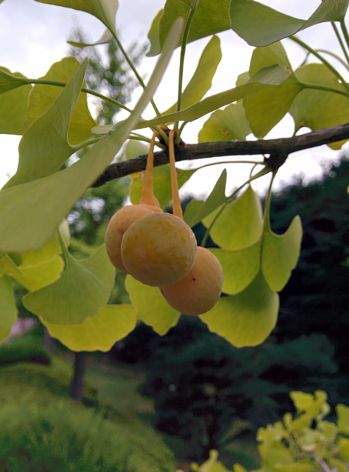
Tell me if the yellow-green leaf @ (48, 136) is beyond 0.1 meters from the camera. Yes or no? Yes
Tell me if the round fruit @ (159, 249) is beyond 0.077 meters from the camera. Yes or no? Yes
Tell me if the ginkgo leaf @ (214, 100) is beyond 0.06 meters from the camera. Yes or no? Yes
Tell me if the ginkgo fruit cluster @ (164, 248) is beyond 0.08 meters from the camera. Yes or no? Yes
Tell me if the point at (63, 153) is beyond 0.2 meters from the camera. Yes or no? No
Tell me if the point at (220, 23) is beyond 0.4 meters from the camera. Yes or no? No
